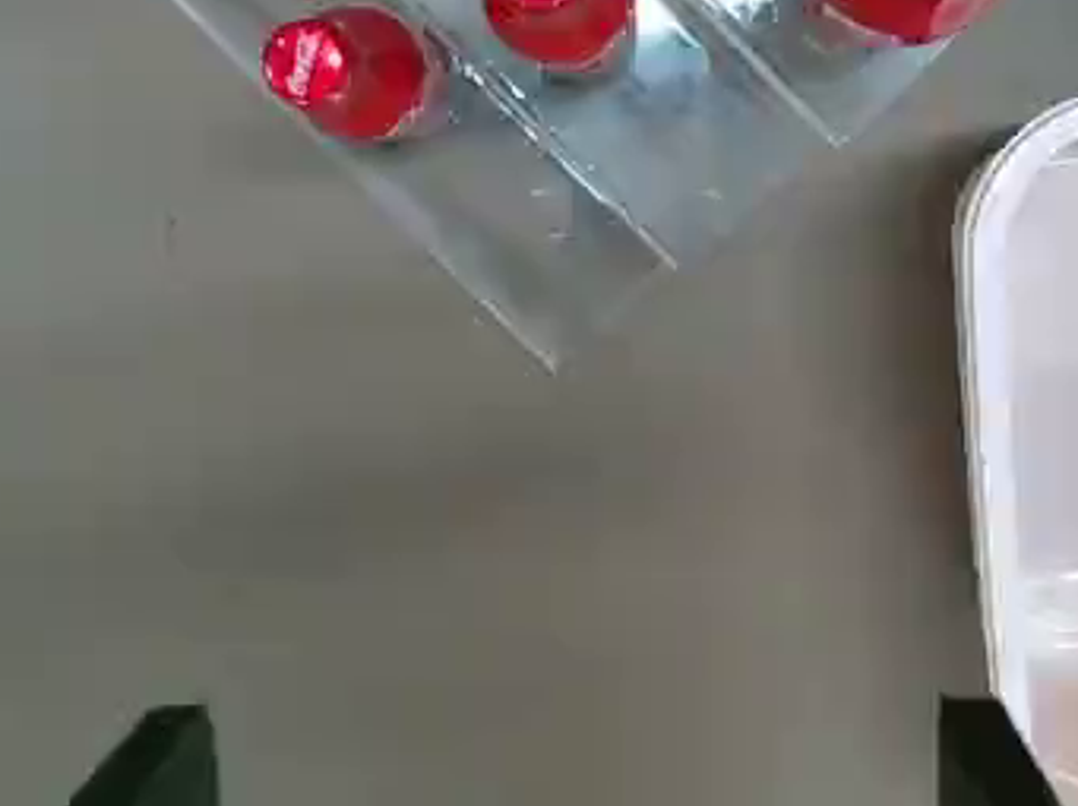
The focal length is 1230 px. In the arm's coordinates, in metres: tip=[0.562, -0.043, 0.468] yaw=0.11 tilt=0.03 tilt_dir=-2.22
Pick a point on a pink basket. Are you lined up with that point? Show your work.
Pink basket: at (981, 339)
Spot straight below the gripper: (659, 265)
Gap right in the picture ~ 0.126 m
Gap up in the picture ~ -0.012 m
Picture right, in the arm's axes = (cos(yaw), sin(yaw)) = (cos(0.11), sin(0.11)) = (0.994, 0.110)
Picture up, in the arm's axes = (-sin(yaw), cos(yaw)) = (-0.110, 0.994)
Move = gap right * picture right + gap up * picture up = 0.126 * (0.994, 0.110) + (-0.012) * (-0.110, 0.994) = (0.127, 0.002) m
Goal = tip + move = (0.562, -0.043) + (0.127, 0.002) = (0.689, -0.041) m
Length of the move = sqrt(0.127**2 + 0.002**2) = 0.127 m
Lined up (within 0.02 m)? 0.127 >= 0.02, so no
